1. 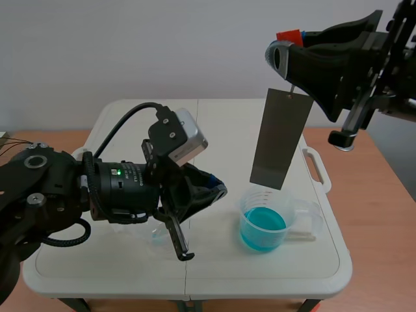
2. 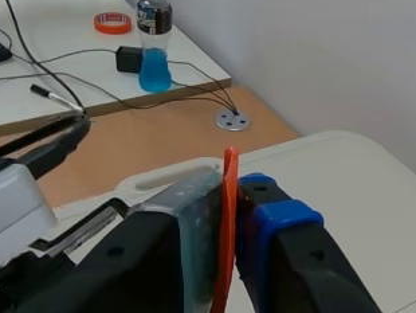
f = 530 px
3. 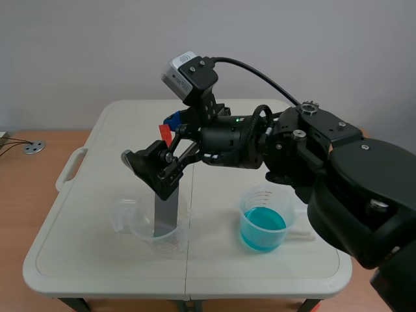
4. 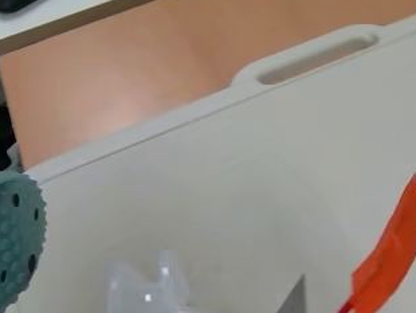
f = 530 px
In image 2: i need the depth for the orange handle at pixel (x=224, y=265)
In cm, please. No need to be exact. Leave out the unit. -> 12
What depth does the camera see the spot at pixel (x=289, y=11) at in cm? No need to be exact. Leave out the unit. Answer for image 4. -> 79
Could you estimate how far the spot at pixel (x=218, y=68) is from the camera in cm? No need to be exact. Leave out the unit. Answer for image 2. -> 125
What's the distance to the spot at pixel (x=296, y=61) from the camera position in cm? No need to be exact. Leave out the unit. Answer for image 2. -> 101
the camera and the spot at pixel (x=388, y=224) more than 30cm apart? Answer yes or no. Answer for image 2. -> Yes.
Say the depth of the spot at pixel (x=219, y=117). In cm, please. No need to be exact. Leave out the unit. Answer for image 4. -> 38
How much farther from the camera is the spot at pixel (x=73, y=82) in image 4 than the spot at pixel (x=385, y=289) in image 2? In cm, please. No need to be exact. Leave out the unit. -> 28
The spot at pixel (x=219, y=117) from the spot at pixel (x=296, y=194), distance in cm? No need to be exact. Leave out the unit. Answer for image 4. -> 9
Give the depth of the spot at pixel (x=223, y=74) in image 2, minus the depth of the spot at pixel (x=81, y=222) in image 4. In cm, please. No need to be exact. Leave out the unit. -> 87
